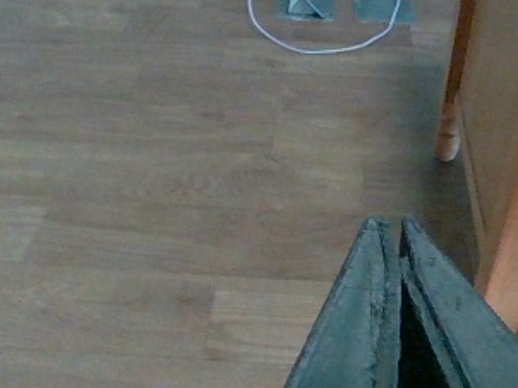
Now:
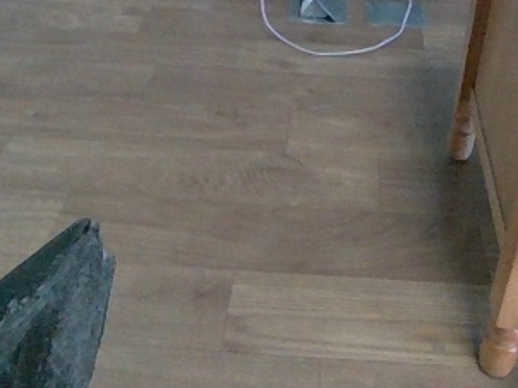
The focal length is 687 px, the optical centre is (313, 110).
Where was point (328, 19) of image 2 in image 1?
[316, 16]
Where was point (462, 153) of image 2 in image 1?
[447, 155]
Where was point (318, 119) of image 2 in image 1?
[304, 119]
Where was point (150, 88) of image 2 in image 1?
[135, 88]
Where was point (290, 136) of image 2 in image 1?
[276, 137]
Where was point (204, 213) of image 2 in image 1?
[188, 217]
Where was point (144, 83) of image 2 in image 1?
[130, 83]
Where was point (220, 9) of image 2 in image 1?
[207, 6]
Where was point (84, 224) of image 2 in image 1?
on the gripper
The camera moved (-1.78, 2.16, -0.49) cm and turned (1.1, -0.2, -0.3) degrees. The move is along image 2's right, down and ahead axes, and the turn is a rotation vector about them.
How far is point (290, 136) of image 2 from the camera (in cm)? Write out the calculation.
In image 1: (276, 137)
Lens distortion: small
Corrected for the turn = (276, 137) rotated by (-1.1, 0.2, 0.3) degrees = (278, 150)
Shift in y = 150 - 136 = 14 px
Pixels from centre = 150 - 110 = 40 px
Depth = (focal length * move down - pixels from centre * move ahead) / shift = (687 * 2.16 - 40 * (-0.49)) / 14 = (1483.92 - (-19.6)) / 14 = 1503.52 / 14 = 107.4 cm
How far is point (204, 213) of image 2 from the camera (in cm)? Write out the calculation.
In image 1: (188, 217)
Lens distortion: small
Corrected for the turn = (188, 217) rotated by (-1.1, 0.2, 0.3) degrees = (189, 230)
Shift in y = 230 - 213 = 17 px
Pixels from centre = 230 - 110 = 120 px
Depth = (focal length * move down - pixels from centre * move ahead) / shift = (687 * 2.16 - 120 * (-0.49)) / 17 = (1483.92 - (-58.8)) / 17 = 1542.72 / 17 = 90.7 cm
